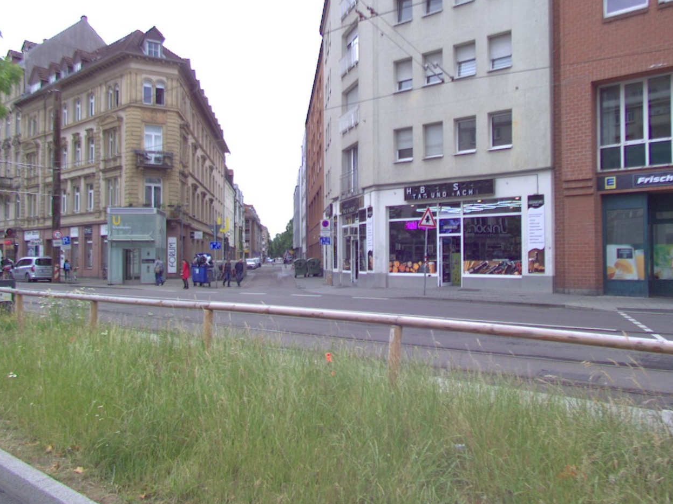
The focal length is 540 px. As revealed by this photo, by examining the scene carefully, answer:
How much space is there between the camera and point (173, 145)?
3874cm

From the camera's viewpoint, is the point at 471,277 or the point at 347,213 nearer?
the point at 471,277

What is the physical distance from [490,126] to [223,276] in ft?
59.7

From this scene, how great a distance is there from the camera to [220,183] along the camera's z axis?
6841 centimetres

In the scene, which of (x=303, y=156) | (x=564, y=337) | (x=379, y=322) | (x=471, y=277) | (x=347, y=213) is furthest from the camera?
(x=303, y=156)

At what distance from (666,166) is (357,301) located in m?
11.1

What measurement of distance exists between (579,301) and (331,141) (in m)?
18.7

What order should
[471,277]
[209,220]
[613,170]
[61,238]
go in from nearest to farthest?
[613,170] → [471,277] → [61,238] → [209,220]

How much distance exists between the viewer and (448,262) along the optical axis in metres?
23.1

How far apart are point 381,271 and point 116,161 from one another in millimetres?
24082

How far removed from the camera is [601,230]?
18729mm

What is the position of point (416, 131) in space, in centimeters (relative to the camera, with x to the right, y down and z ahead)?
(340, -499, 2282)

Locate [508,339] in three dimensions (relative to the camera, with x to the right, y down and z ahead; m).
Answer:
(3.11, 1.54, 9.82)

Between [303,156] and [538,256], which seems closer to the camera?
[538,256]

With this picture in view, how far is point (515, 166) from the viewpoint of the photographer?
2012 centimetres

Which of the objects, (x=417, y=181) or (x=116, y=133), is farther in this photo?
(x=116, y=133)

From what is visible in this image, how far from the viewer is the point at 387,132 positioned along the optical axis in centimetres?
2373

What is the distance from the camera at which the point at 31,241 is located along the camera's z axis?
47.5m

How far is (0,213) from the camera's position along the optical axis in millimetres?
52176

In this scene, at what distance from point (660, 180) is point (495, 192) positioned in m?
5.43

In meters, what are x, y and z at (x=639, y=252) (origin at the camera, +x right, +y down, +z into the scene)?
(10.24, 0.00, 18.28)

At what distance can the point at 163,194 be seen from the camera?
38382 millimetres

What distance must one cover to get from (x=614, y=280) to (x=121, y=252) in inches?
1022
